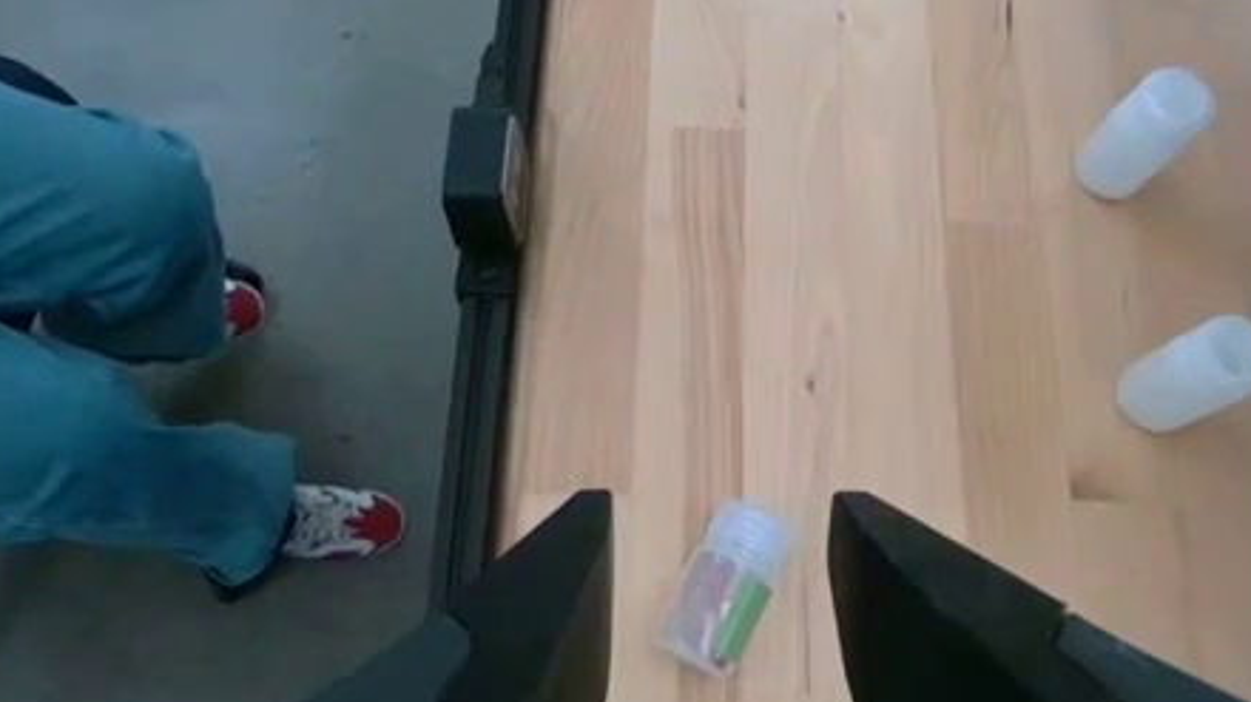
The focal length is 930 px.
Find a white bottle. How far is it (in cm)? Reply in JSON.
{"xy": [1158, 115], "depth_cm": 38.8}
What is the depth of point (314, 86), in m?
1.377
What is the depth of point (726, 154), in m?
0.440
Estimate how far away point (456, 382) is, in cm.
39.6
